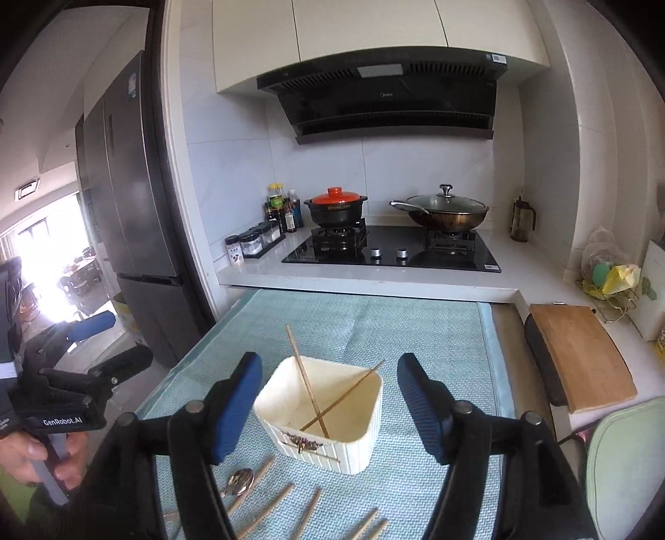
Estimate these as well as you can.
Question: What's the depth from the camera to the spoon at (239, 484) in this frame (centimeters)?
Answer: approximately 29.8 cm

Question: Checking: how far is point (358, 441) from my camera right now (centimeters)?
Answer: approximately 26.0 cm

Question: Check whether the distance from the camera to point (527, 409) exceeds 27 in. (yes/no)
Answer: no

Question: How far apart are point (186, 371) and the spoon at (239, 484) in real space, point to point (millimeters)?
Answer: approximately 348 mm

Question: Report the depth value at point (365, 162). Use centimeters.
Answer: approximately 109.9 cm

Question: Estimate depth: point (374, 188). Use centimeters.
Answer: approximately 115.2 cm

